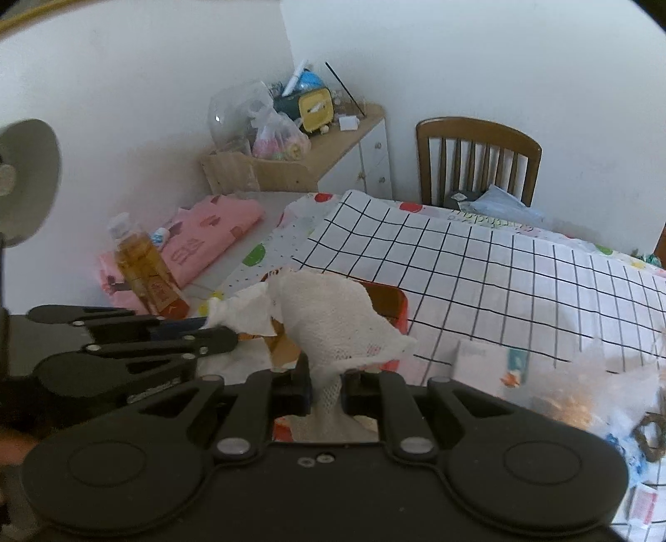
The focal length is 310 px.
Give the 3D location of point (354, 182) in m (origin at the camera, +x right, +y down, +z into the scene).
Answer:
(0.080, -0.302, 0.882)

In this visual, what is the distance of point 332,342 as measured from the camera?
4.58 inches

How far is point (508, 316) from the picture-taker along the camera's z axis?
35.5 cm

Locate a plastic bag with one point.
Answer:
[583,396]

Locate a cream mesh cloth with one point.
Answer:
(334,325)

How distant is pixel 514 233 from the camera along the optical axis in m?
0.464

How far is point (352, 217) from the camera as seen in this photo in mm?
545

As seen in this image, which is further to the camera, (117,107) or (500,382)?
(117,107)

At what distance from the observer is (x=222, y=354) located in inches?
8.24

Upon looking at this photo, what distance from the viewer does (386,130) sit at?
1.098 m

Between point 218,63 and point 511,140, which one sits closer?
point 218,63

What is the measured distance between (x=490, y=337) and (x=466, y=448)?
0.338 metres

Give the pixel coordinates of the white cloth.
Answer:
(246, 313)

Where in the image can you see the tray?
(394, 309)

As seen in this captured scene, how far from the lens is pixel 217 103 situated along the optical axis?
66.7cm

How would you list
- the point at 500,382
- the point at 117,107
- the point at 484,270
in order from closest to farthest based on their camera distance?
1. the point at 500,382
2. the point at 484,270
3. the point at 117,107

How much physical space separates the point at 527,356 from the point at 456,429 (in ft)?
1.076

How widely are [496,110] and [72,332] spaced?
121.3cm

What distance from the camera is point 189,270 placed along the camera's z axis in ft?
1.724

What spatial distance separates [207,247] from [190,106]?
1.520ft

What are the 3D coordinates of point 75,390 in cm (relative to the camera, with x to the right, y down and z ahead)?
(-10.4, 4.3, 9.1)
